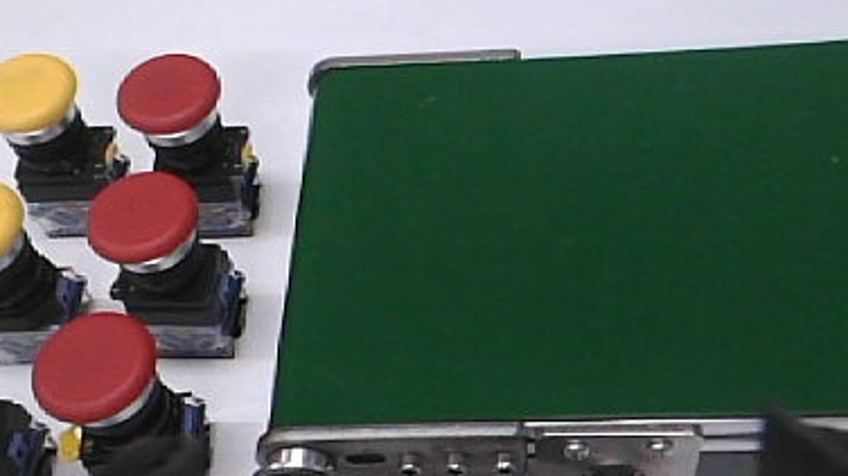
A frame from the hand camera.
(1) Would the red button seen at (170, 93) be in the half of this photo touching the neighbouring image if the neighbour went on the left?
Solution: yes
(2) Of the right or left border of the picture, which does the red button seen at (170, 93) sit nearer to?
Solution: left
